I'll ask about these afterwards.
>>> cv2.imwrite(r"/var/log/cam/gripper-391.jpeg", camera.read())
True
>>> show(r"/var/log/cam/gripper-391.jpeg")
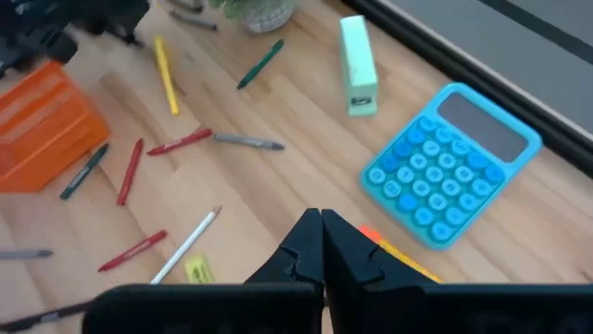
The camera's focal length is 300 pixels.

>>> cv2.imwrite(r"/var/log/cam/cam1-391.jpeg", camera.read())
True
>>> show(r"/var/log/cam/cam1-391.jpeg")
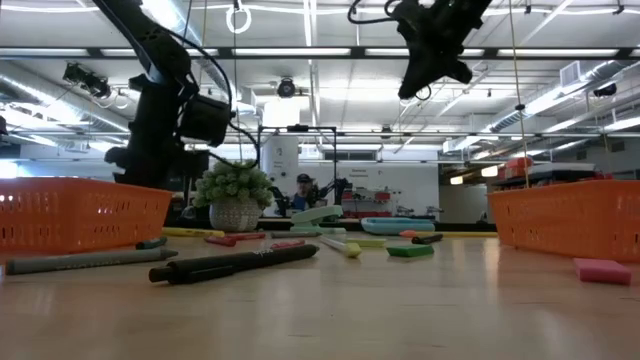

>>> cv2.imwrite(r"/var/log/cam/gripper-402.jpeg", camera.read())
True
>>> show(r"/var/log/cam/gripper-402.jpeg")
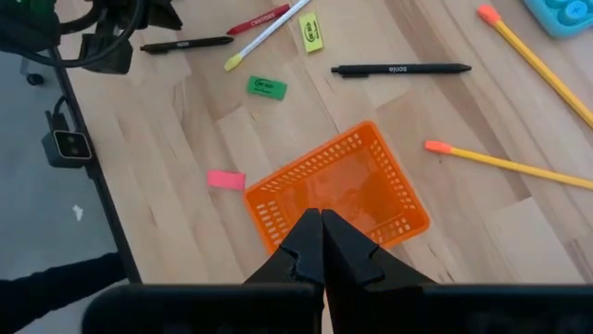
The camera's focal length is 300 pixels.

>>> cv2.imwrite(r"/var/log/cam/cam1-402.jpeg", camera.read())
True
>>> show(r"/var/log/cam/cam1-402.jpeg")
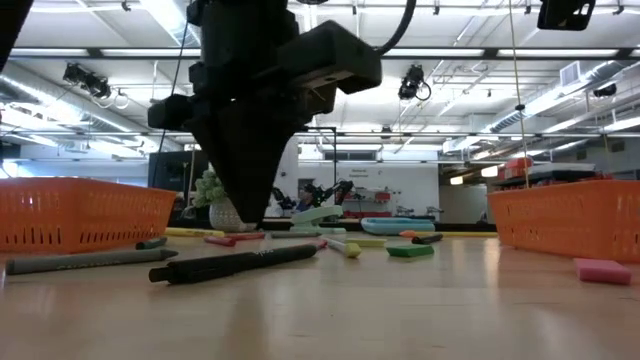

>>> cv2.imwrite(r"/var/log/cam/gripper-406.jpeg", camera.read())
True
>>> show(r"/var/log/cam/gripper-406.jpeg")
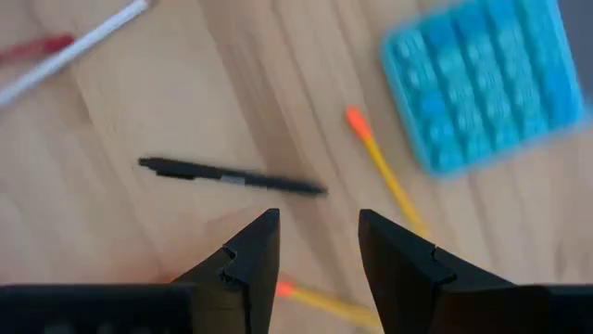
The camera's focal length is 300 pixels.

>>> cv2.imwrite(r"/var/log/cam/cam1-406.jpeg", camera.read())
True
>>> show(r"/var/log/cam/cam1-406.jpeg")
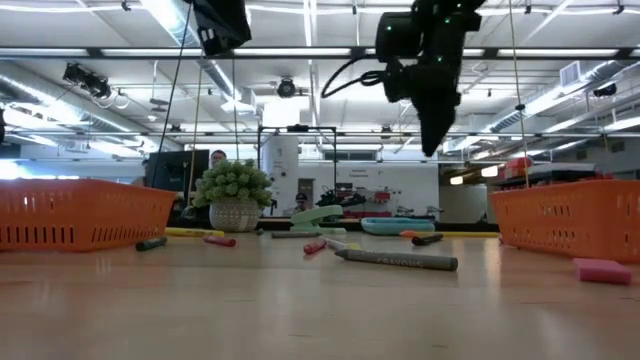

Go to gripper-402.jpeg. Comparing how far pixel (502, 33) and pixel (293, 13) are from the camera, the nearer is pixel (502, 33).
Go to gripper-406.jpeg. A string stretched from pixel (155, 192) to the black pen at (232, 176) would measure 6.6 centimeters.
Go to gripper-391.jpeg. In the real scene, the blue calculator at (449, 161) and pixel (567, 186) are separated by 12.1 centimeters, point to point.
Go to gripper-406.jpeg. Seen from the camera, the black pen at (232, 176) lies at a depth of 23.0 centimeters.
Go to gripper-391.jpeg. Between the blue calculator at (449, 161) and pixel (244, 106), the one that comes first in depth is the blue calculator at (449, 161).
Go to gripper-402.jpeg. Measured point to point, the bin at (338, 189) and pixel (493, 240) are 16.4 centimeters apart.
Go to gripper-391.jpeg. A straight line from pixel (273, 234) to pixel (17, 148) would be 38.5 centimeters long.
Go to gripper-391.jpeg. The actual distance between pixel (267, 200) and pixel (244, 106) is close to 12.9 centimeters.
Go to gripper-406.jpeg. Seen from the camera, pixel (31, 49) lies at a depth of 22.3 centimeters.
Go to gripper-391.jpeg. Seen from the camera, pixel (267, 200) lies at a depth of 34.1 centimeters.
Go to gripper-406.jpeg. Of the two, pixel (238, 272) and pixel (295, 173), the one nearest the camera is pixel (238, 272).
